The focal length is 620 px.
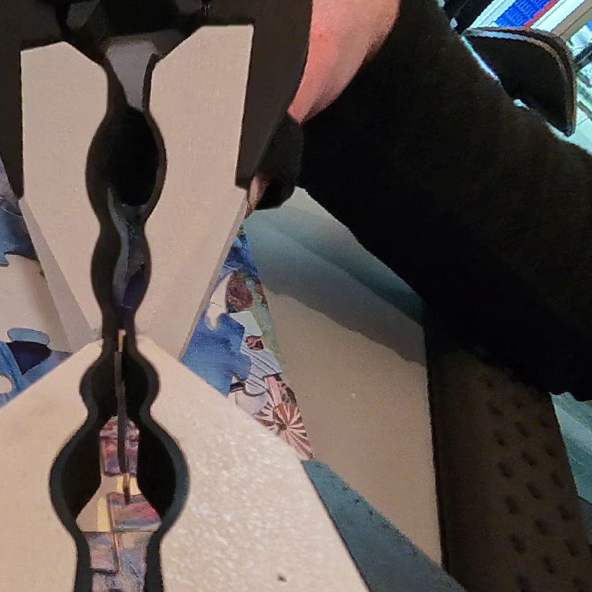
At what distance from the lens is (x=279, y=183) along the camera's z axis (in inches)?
8.02

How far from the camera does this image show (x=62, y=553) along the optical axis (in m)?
0.069

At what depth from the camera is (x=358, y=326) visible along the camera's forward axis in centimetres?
37.7

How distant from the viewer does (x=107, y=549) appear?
181 mm

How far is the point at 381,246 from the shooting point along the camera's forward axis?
1.237 feet

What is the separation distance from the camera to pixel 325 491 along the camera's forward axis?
90 mm

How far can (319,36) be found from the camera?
0.248 m

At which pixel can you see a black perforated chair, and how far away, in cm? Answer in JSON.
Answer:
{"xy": [502, 508], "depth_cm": 32.4}
